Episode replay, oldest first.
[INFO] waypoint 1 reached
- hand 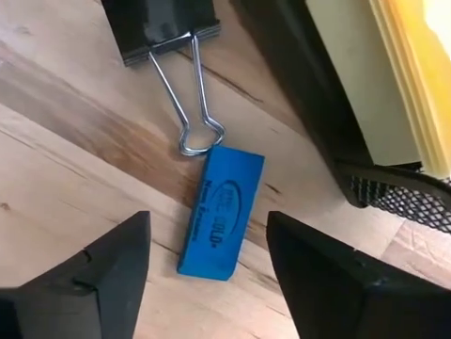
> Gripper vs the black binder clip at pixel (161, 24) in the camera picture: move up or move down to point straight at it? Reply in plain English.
In the camera picture, the jaws need to travel toward the black binder clip at pixel (161, 24) by going up.
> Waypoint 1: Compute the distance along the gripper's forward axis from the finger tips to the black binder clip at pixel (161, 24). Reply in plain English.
The along-axis distance from the fingertips to the black binder clip at pixel (161, 24) works out to 0.6 cm.
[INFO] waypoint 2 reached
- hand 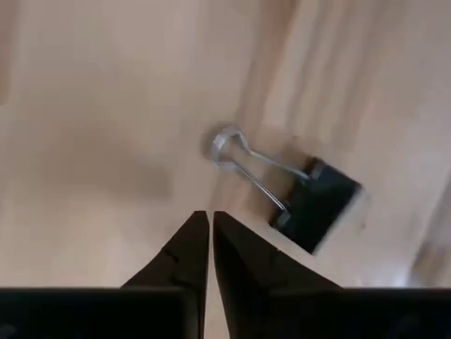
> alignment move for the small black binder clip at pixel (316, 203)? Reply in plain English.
You point straight at the small black binder clip at pixel (316, 203) after moving 3.9 cm to the right and 0.3 cm up.
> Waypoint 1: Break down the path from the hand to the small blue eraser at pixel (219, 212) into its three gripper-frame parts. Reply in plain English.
In gripper coordinates, the offset from the fingertips to the small blue eraser at pixel (219, 212) is 0.1 cm to the right, 0.6 cm up and 0.3 cm back.
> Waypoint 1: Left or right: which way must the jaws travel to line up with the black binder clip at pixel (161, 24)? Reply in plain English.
Relative to the gripper, the black binder clip at pixel (161, 24) is on the left.
